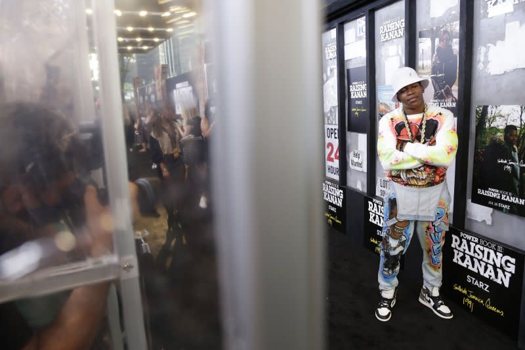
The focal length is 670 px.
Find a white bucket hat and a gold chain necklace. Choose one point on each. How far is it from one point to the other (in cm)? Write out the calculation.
White bucket hat: at (406, 80), depth ≈ 460.2 cm
Gold chain necklace: at (421, 124), depth ≈ 461.0 cm
Offset in the image plane ≈ 31.8 cm
Depth offset = 461.0 − 460.2 = 0.8 cm
Straight-line distance = √(offset in the image plane² + depth offset²) = √(31.8² + 0.8²) = 31.8 cm
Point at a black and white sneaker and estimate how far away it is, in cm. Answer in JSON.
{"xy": [434, 302], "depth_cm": 492.1}
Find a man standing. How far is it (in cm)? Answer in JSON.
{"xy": [415, 189], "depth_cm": 463.6}
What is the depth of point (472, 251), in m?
4.83
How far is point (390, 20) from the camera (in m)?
5.73
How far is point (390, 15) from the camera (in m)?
5.72
